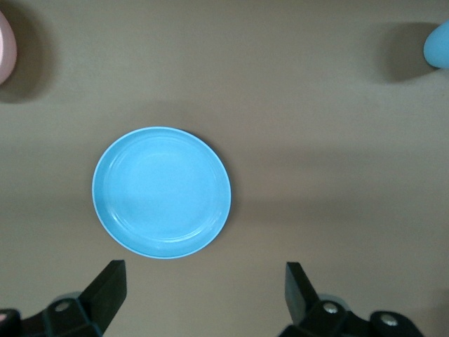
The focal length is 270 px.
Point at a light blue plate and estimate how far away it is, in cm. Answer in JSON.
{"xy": [161, 186], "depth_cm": 41.1}
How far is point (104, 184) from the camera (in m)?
0.399
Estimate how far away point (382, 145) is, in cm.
40.2
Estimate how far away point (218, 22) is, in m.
0.364
